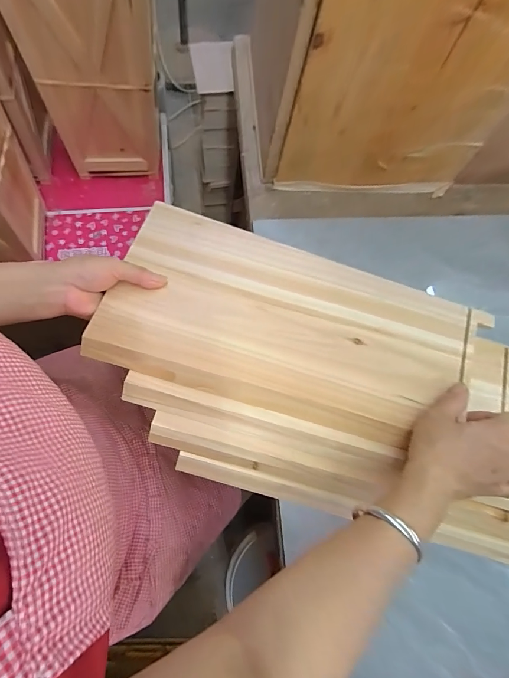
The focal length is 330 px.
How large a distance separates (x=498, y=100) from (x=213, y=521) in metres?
0.675

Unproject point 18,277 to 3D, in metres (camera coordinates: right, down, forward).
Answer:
(-0.259, -0.063, 0.335)

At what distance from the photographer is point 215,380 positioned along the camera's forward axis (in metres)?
0.378

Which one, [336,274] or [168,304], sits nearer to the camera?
[168,304]

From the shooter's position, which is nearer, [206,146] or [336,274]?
[336,274]

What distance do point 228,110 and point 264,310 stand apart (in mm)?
734

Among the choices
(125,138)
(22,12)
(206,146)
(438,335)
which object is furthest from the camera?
(206,146)

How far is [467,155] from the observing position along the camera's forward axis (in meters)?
0.602

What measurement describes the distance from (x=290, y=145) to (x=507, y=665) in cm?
68.6

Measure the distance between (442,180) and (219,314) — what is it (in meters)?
0.455

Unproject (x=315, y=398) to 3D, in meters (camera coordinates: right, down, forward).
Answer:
(0.061, 0.074, 0.383)

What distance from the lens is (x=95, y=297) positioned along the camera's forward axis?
0.383 metres

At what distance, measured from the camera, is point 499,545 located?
1.295ft

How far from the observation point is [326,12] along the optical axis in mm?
425

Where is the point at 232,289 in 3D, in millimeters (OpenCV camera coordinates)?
(-35, -54, 433)

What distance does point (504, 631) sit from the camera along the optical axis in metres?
0.370

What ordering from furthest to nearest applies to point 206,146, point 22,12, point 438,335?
point 206,146
point 22,12
point 438,335

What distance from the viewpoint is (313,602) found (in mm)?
231

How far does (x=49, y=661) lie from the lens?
110mm

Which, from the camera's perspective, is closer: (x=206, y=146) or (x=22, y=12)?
(x=22, y=12)

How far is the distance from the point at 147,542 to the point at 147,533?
0.46 inches

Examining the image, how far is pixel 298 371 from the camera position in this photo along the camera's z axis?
15.53 inches

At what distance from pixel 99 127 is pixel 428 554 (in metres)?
0.982
